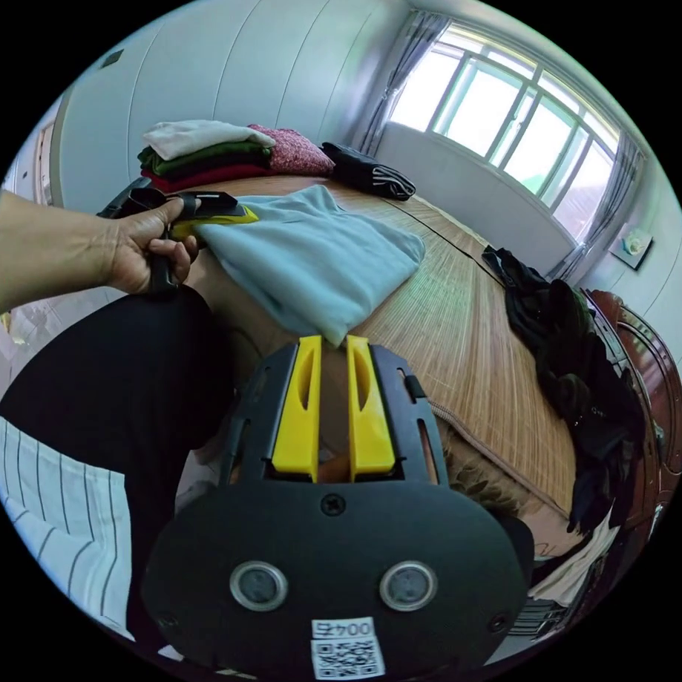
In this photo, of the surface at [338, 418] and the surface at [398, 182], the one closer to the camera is the surface at [338, 418].
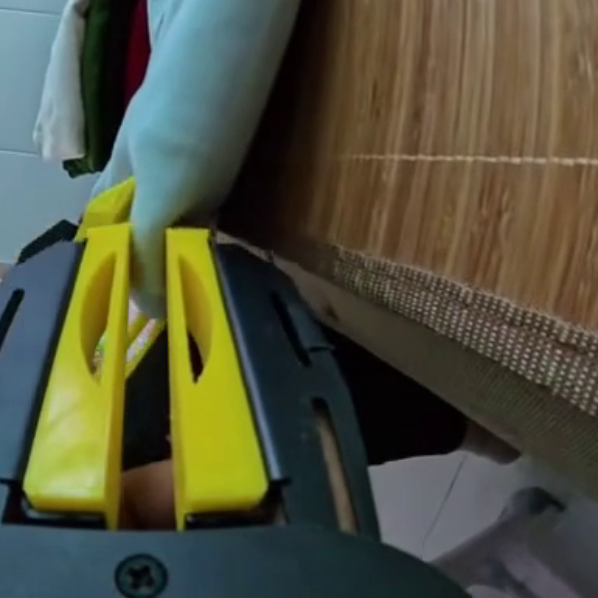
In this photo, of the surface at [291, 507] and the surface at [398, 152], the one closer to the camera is the surface at [291, 507].
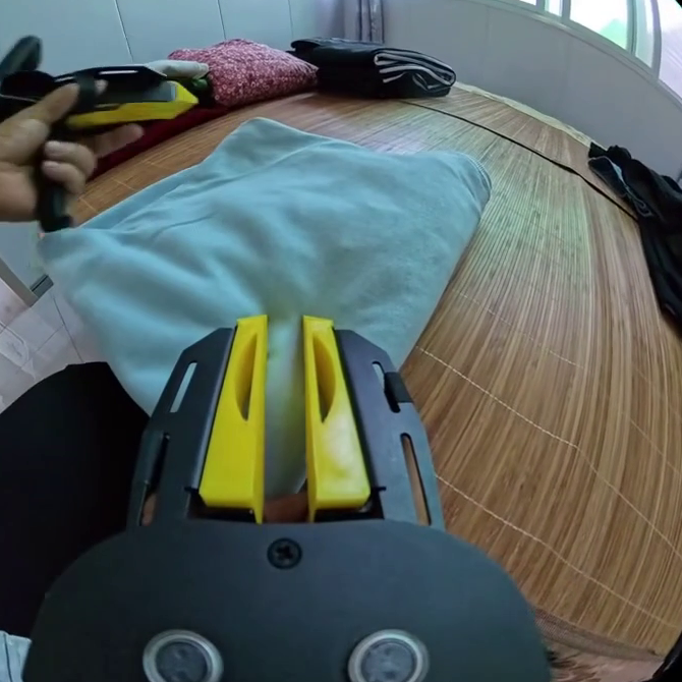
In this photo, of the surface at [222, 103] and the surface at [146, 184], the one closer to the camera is the surface at [146, 184].
